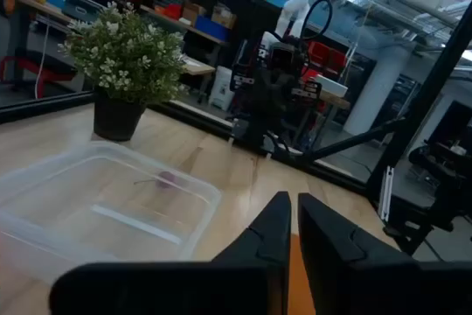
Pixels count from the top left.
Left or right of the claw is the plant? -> left
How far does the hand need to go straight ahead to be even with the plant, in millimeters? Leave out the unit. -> 362
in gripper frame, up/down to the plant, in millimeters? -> 63 up
